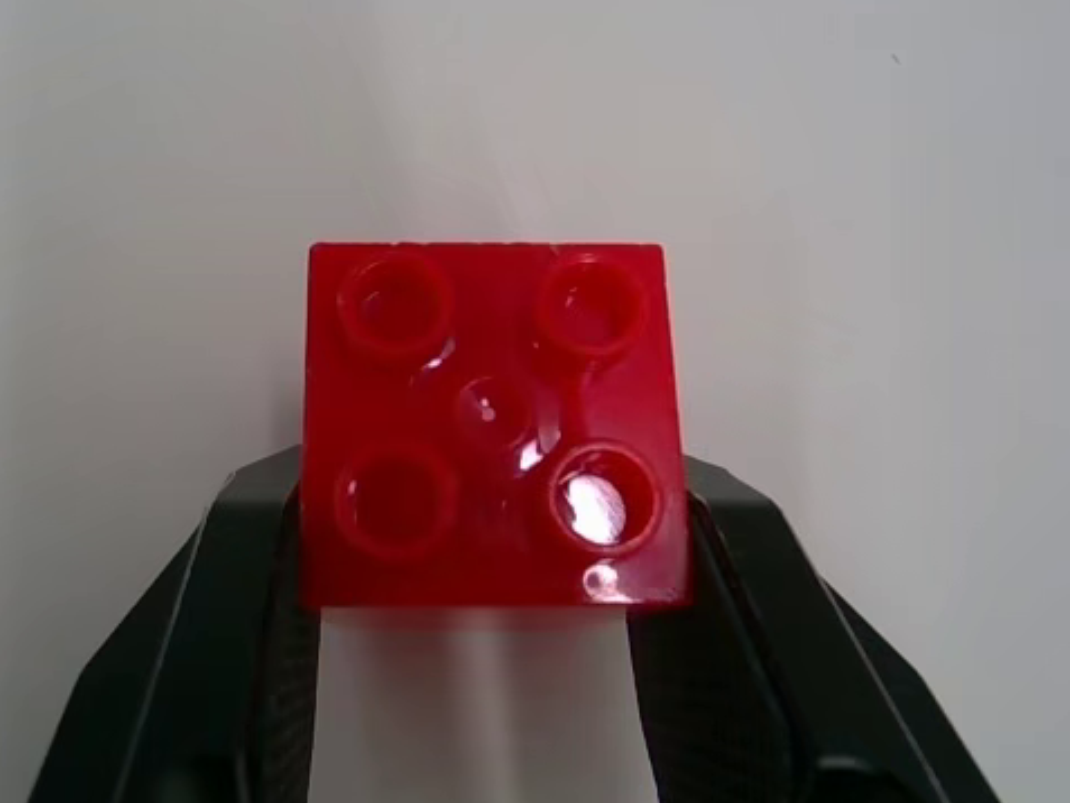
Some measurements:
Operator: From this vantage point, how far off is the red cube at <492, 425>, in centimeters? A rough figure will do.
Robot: 7
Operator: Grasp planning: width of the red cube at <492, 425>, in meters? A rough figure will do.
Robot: 0.03
